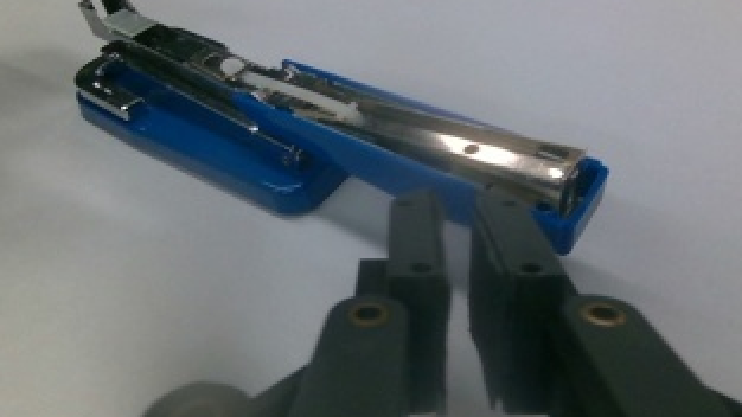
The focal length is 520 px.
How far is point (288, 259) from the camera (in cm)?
15.8
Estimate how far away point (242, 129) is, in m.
0.17
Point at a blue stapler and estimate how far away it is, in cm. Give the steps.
Location: (273, 129)
Opposite edges: (303, 211), (348, 78)
Size in the image = sqrt((348 - 303)**2 + (211 - 78)**2) = 140 px
Physical size ~ 4.5 cm
Distance = focal length * physical size / size in the image = 520 * 4.5 / 140 = 16.7 cm
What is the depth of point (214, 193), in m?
0.18
